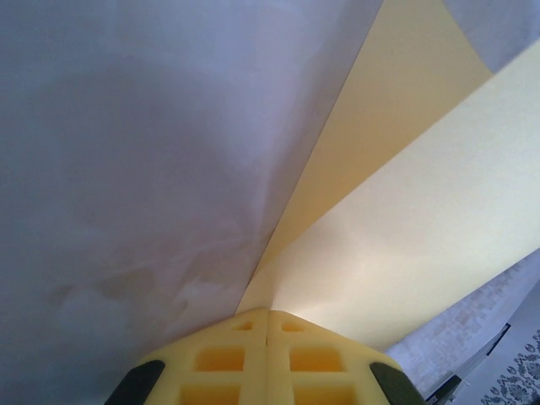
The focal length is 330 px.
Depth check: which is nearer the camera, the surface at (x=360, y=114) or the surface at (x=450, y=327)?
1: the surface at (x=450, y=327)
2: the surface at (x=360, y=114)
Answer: 2
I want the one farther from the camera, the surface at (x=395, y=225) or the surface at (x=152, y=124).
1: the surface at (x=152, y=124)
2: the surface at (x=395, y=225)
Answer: 2
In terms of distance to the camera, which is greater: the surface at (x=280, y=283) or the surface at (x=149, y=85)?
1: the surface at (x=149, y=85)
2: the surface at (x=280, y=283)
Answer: 2
